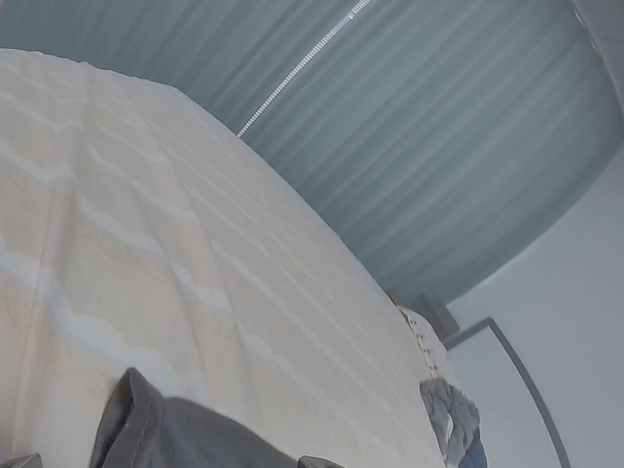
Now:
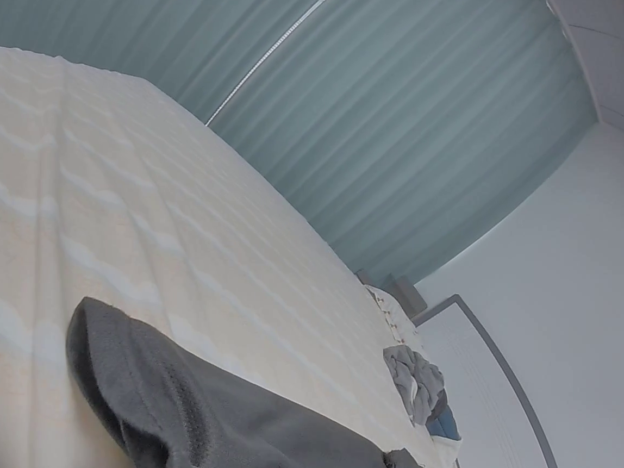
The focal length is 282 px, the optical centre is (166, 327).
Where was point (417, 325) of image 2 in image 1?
[448, 349]
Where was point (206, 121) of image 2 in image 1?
[238, 133]
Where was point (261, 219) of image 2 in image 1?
[302, 245]
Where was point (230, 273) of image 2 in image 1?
[280, 326]
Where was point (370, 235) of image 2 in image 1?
[403, 253]
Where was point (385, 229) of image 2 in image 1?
[418, 247]
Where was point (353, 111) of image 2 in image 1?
[388, 124]
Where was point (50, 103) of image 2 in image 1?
[71, 115]
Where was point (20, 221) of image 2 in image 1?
[21, 293]
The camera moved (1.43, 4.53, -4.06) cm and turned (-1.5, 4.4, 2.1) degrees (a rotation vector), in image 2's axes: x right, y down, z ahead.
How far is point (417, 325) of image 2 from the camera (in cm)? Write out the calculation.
Same point in image 1: (448, 349)
Lens distortion: too large to triangulate
Estimated depth ≈ 137.9 cm
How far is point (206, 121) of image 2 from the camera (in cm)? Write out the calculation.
Same point in image 1: (238, 133)
Lens distortion: too large to triangulate
Estimated depth ≈ 123.5 cm
